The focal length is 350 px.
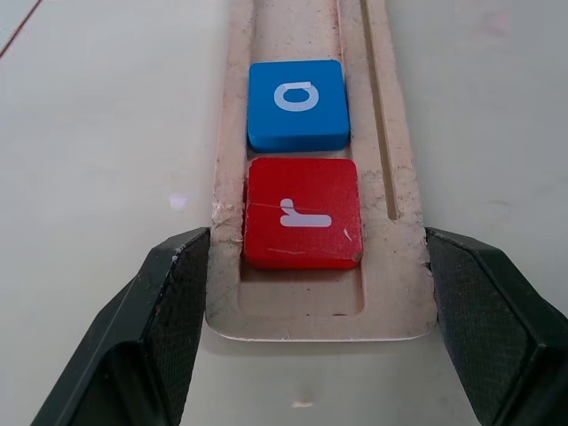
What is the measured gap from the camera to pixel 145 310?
0.062m

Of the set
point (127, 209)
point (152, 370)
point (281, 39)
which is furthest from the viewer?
point (281, 39)

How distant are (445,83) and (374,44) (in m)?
0.029

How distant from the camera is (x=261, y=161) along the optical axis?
0.102 meters

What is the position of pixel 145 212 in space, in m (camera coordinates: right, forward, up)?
(-0.040, 0.102, 0.001)

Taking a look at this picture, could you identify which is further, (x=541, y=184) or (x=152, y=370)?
(x=541, y=184)

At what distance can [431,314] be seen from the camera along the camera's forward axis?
88mm

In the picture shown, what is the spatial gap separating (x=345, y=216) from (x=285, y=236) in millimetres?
17

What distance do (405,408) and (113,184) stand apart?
0.100 m

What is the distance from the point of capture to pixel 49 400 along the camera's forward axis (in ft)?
0.176

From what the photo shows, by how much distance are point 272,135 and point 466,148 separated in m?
0.059

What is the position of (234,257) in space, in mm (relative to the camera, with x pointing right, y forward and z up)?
(-13, 95, -11)

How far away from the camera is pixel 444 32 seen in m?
0.123

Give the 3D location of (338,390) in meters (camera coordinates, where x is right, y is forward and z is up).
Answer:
(0.013, 0.084, -0.042)

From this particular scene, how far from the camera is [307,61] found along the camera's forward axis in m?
0.120

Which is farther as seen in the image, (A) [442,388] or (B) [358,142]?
(B) [358,142]

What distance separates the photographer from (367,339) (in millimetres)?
86

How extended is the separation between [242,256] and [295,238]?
0.016 meters

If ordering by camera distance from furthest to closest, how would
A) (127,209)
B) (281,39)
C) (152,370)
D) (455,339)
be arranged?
1. (281,39)
2. (127,209)
3. (455,339)
4. (152,370)

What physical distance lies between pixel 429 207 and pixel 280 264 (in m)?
0.046

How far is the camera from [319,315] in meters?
0.089

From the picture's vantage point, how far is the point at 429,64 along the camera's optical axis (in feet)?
0.385

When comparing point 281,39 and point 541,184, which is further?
point 281,39
